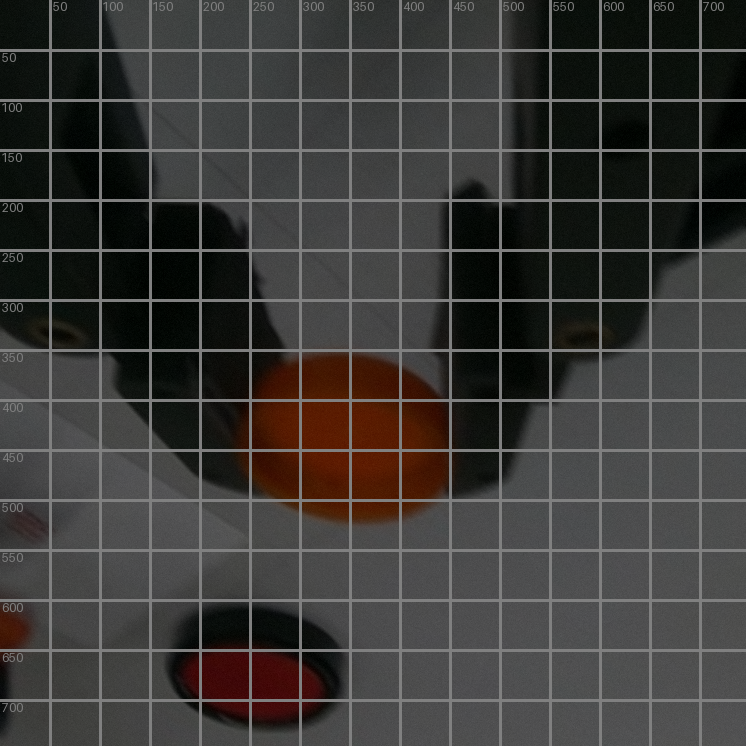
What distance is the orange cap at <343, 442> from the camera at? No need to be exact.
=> 4 inches
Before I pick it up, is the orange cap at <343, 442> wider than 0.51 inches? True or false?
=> true
